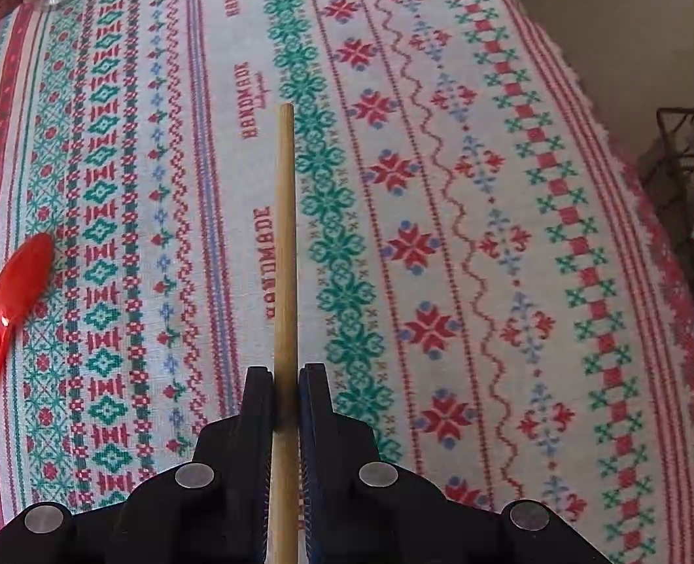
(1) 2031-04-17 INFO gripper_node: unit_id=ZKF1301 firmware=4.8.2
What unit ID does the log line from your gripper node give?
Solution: ZKF1301
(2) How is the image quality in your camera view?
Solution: The image is somewhat soft and dimly lit, but the main things are still clear.
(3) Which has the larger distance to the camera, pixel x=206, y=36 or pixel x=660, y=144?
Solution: pixel x=660, y=144
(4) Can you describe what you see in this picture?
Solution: My black gripper is holding a thin wooden stick over a table covered with a patterned cloth, with a shiny red plastic-looking object at the left edge.
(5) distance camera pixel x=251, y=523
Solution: ~0.07m
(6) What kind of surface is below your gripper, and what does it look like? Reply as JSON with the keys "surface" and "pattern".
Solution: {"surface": "cloth-covered table", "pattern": "bands of red, green and blue folk-style motifs on white"}
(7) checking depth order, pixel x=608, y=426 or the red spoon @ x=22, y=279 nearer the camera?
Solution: pixel x=608, y=426
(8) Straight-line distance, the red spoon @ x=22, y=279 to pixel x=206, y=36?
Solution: ~0.14m
